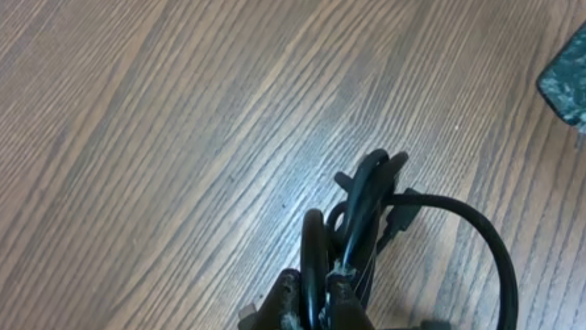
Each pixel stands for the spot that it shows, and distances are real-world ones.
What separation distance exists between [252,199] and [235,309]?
0.073 metres

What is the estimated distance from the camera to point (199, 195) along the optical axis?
0.310 meters

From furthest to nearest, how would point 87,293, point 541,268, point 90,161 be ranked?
point 90,161, point 87,293, point 541,268

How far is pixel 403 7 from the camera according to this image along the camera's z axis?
0.324 m

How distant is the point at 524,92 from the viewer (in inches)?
11.40

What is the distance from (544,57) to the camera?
294mm

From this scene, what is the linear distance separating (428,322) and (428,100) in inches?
5.86

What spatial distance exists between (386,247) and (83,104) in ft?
0.847

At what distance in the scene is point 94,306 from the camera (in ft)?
0.990

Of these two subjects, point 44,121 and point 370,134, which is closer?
point 370,134

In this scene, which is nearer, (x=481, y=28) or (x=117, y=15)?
(x=481, y=28)

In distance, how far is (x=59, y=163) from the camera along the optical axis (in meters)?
0.337

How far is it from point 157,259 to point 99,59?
0.174m

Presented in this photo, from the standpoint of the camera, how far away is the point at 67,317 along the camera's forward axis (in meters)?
0.303

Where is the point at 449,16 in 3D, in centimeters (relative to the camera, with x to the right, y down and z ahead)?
(12.0, -11.4, 31.5)

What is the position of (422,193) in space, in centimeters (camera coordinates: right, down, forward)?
(8.7, 1.9, 28.3)

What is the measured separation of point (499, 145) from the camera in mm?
283

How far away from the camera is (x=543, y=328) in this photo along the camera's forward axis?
251mm

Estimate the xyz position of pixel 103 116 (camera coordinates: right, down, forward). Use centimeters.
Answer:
(-14.7, -3.8, 34.2)

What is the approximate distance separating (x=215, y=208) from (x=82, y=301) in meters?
0.109

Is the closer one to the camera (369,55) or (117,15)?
(369,55)

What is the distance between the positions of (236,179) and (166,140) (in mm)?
64

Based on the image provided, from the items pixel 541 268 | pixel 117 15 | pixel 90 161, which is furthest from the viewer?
pixel 117 15
